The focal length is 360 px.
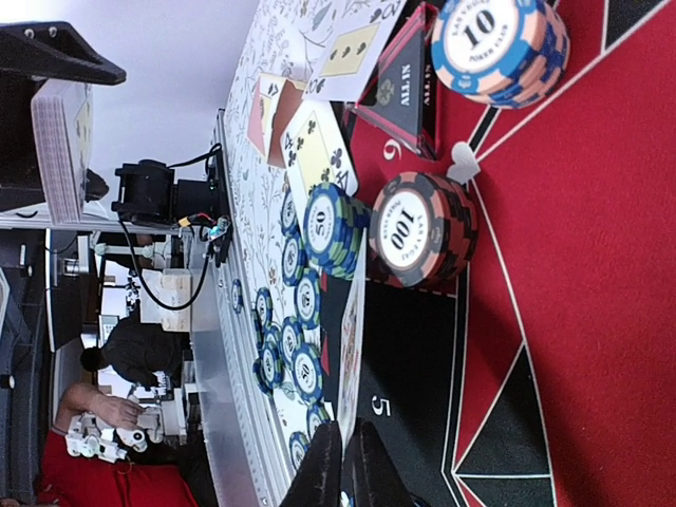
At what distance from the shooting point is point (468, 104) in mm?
116

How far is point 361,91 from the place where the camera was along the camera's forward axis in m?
0.152

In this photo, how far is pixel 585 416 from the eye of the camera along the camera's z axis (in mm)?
73

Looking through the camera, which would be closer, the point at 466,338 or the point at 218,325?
the point at 466,338

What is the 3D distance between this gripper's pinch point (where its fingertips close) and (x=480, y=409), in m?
0.047

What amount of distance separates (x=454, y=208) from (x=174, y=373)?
3048 mm

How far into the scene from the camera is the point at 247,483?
0.366m

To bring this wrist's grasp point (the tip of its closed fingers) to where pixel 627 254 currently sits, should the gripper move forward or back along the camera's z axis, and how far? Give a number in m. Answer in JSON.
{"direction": "back", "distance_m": 0.025}

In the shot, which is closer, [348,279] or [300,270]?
[348,279]

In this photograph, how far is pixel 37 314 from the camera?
12.331 ft

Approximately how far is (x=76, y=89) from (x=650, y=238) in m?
0.218

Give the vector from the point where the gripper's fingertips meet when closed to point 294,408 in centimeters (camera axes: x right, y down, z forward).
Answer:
(-3.5, 6.4, 15.6)

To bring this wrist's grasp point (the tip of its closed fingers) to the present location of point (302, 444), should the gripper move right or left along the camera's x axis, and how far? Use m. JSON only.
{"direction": "left", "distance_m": 0.027}

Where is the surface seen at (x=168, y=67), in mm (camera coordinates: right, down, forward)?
(-296, -318, 518)

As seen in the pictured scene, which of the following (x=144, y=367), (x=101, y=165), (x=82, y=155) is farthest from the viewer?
(x=144, y=367)

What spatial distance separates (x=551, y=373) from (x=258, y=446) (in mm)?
324

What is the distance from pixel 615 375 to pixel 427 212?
0.073 meters

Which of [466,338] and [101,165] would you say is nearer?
[466,338]

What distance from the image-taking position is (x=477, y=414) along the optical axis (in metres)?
0.106

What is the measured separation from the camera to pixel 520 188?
0.322 ft

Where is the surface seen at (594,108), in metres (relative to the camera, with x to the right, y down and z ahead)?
(0.068, -0.038, 0.075)

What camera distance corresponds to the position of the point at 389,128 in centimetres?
14.5

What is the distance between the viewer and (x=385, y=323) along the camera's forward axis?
156mm

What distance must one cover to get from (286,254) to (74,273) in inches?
34.34

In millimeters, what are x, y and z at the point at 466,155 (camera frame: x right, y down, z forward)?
(44, -33, 117)

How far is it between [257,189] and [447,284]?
262mm

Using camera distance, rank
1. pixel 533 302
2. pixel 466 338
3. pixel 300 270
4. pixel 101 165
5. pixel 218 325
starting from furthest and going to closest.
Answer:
pixel 101 165, pixel 218 325, pixel 300 270, pixel 466 338, pixel 533 302
